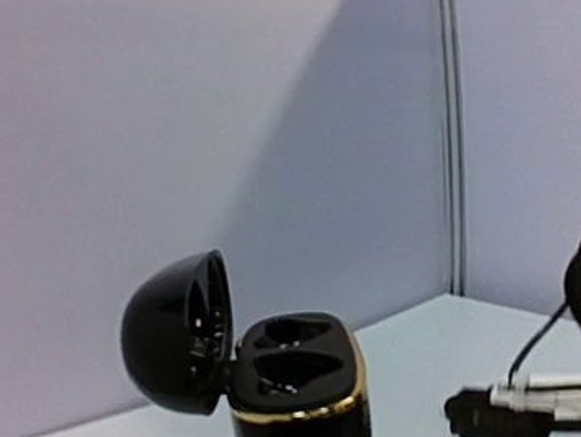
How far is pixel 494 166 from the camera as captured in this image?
100.3 centimetres

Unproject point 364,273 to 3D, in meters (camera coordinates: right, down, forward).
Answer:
(0.127, 0.095, 0.944)

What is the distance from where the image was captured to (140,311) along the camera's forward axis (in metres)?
0.088

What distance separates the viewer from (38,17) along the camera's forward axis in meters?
0.564

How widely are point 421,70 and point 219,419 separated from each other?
0.705 metres

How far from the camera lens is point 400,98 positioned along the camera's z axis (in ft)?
3.139

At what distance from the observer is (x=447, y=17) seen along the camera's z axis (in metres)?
1.008

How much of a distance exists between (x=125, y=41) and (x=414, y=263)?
662 mm

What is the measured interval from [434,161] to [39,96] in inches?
28.60

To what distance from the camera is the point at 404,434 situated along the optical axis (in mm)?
599

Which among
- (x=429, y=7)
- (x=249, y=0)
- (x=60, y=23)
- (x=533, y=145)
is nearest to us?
(x=60, y=23)

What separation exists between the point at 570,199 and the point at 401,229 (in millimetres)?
312

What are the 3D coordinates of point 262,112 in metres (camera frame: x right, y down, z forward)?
(-0.041, -0.150, 0.777)

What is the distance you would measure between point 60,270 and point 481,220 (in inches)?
30.62

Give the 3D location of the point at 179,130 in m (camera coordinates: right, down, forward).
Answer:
(-0.144, -0.112, 0.699)

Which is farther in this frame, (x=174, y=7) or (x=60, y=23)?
(x=174, y=7)

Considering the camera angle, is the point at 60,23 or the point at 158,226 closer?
the point at 60,23

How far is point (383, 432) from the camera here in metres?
0.606

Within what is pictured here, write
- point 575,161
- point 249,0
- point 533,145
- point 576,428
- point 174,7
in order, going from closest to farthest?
point 576,428 < point 174,7 < point 249,0 < point 575,161 < point 533,145

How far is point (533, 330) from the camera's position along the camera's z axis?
2.774 feet

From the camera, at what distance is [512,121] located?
954 mm

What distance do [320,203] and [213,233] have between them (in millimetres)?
196

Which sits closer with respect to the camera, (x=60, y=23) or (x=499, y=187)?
(x=60, y=23)
